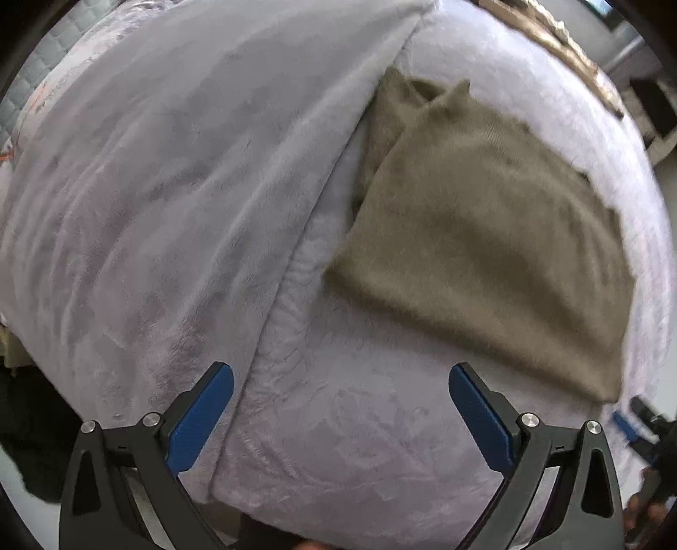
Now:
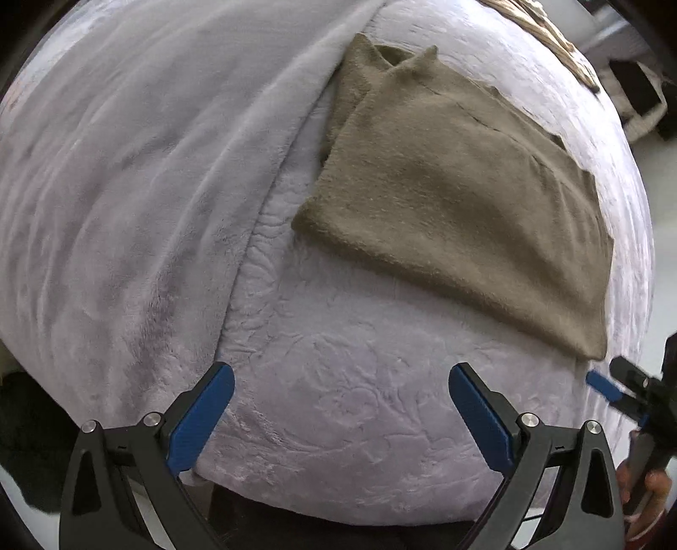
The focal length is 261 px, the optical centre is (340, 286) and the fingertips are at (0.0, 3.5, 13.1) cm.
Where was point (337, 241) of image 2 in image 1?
[367, 296]
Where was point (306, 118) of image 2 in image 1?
[337, 160]
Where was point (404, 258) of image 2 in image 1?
[431, 314]
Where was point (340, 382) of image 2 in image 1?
[359, 427]
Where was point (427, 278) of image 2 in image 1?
[451, 333]
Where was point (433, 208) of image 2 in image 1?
[461, 261]
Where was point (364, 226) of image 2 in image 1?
[393, 281]
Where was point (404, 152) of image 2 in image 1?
[436, 199]
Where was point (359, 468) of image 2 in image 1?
[370, 504]
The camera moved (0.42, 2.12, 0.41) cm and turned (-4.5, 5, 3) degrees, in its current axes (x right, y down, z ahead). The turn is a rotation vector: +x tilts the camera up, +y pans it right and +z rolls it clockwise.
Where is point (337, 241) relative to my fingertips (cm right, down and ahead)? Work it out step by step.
Same point in image 1: (367, 296)
Lens distortion: small
Without the rotation = (367, 296) rotated by (4.5, -5, -3) degrees = (344, 275)
Parallax in y = 275 - 241 = 34 px
Pixels from centre = 275 - 286 = -11 px
Depth = (focal length * move down - pixels from centre * move ahead) / parallax = (261 * 2.12 - (-11) * 0.41) / 34 = (553.32 - (-4.51)) / 34 = 557.83 / 34 = 16.4 cm
Right of the camera = (x - centre x) * depth / focal length = (337 - 340) * 16.4 / 261 = -0.2 cm
Down from the camera = (y - centre y) * depth / focal length = (241 - 286) * 16.4 / 261 = -2.8 cm
Offset = (right, down, depth) - fingertips = (-0.2, -2.8, 16.4) - (0.0, 3.5, 13.1) = (-0.2, -6.3, 3.3) cm
Between the fingers? no
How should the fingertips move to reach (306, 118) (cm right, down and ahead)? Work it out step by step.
Same point in image 1: (337, 160)
Lens distortion: too large to triangulate
Depth by eye: about 18.1 cm
Right of the camera: about -2.9 cm
Down from the camera: about -13.8 cm
Offset = (right, down, depth) - fingertips = (-2.9, -13.8, 18.1) - (0.0, 3.5, 13.1) = (-2.9, -17.3, 5.0) cm
Between the fingers? no
